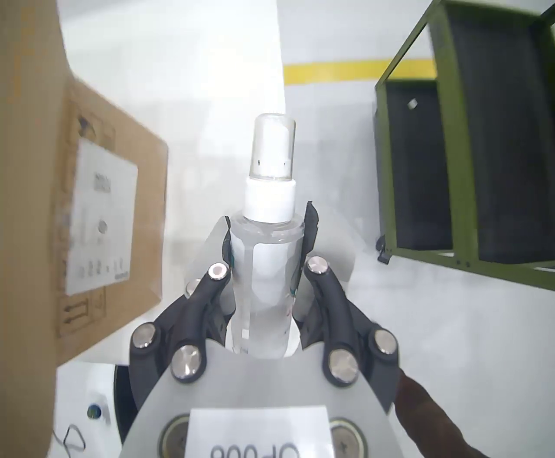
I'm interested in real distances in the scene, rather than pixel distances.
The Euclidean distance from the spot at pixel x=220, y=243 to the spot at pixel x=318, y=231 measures 2.0 in.
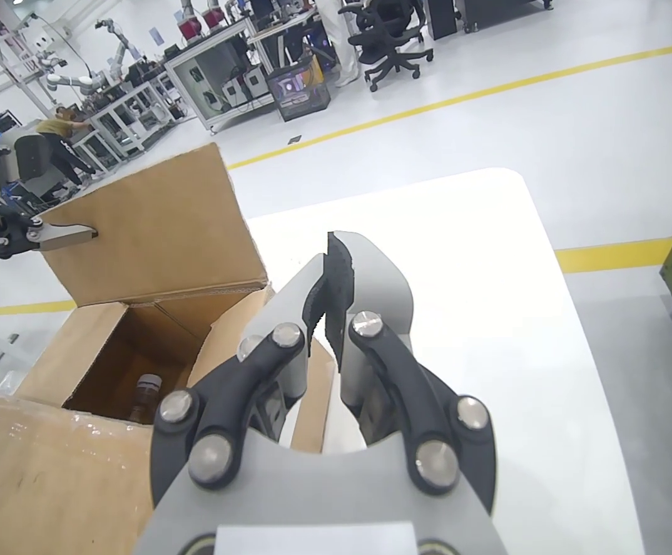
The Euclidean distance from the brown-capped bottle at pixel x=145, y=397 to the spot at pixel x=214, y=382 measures 15.6 in.
